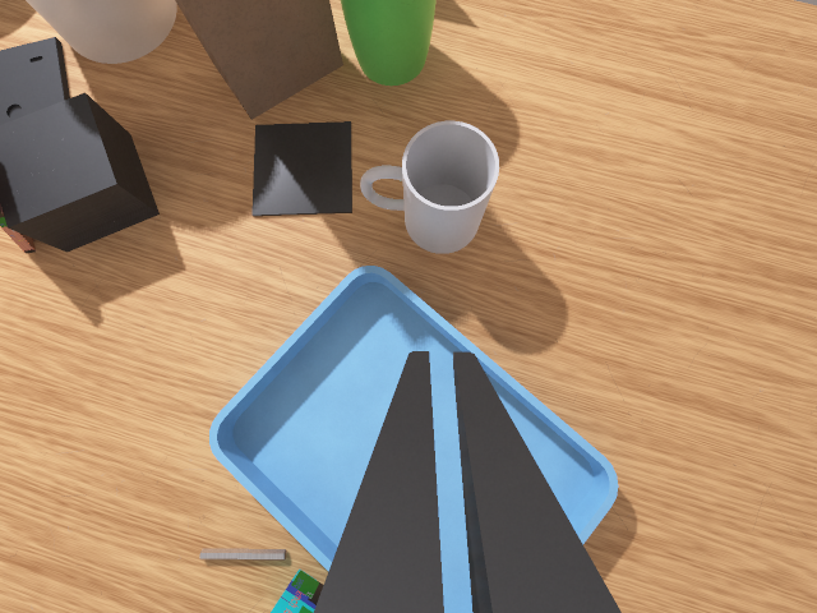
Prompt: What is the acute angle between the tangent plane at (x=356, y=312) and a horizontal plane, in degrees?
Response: 0 deg

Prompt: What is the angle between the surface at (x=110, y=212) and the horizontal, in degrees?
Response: 90 deg

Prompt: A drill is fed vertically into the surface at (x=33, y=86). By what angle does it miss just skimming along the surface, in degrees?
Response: 90 deg

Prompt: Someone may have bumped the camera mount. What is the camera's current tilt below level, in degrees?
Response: 79 deg

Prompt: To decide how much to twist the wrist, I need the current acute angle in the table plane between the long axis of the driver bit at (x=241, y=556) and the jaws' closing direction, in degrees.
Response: 1 deg

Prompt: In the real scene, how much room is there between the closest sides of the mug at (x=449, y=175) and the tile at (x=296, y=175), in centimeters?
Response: 3cm

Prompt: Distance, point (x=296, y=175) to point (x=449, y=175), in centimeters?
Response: 15cm

